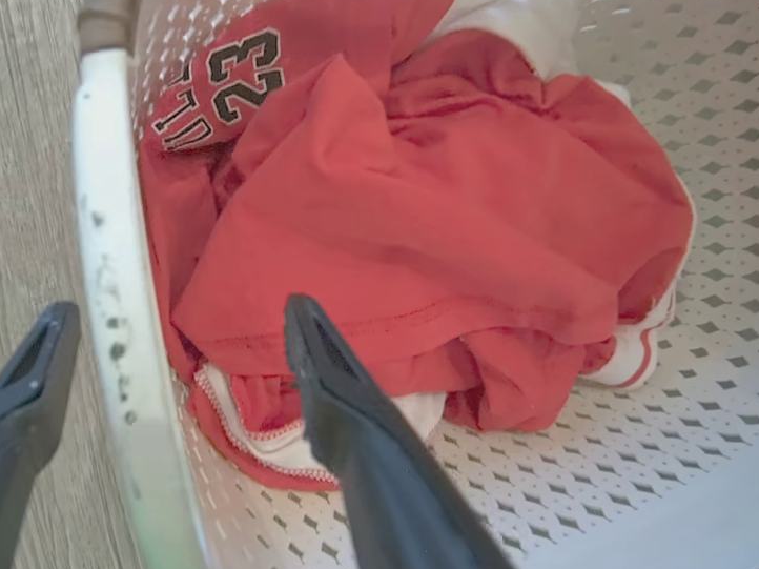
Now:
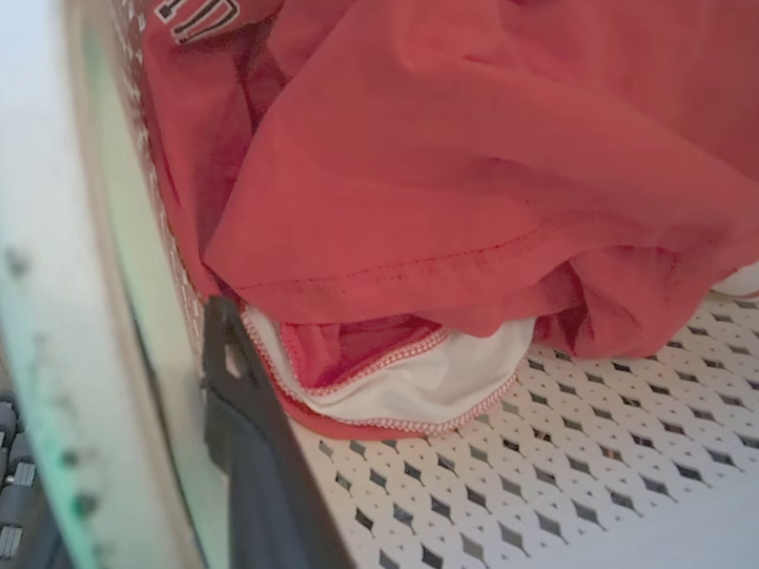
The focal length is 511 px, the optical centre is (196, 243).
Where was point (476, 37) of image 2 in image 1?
moved
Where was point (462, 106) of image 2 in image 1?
moved
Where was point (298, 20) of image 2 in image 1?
moved
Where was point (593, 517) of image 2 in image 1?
out of view
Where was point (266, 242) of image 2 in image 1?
moved
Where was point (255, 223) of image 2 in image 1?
moved
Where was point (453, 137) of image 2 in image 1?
moved
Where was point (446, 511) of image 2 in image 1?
out of view
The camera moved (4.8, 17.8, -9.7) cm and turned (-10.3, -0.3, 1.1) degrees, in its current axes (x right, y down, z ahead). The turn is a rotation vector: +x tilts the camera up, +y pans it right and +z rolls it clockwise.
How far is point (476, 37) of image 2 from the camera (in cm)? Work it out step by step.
Same point in image 1: it moved, so can't triangulate
Estimated depth ≈ 11.6 cm
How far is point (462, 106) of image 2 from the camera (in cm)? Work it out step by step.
Same point in image 1: it moved, so can't triangulate
Estimated depth ≈ 11.7 cm
